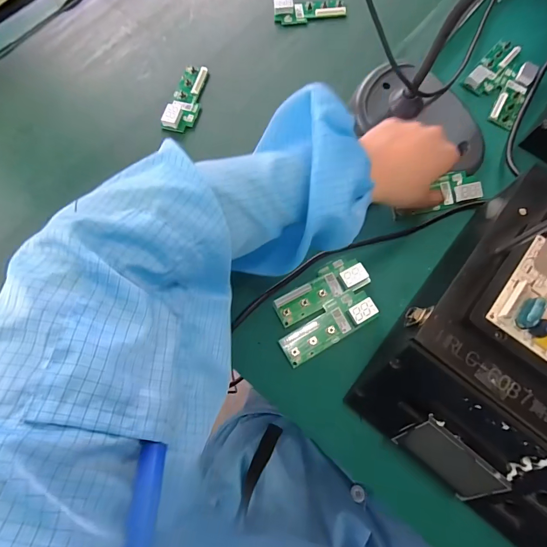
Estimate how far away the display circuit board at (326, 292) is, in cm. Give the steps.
Edge pixels: (277, 315), (364, 266)
Physical size ≈ 10.0 cm
Size in the image = √((364 − 277)² + (315 − 266)²) = 100 px
Focal length ≈ 340 px
Distance from the camera = focal length × physical size ÷ size in the image = 340 × 10.0 ÷ 100 = 34.0 cm
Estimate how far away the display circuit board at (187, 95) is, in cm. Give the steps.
Edge pixels: (205, 66), (172, 131)
Physical size ≈ 9.1 cm
Size in the image = √((205 − 172)² + (131 − 66)²) = 73 px
Distance from the camera = focal length × physical size ÷ size in the image = 340 × 9.1 ÷ 73 = 42.4 cm
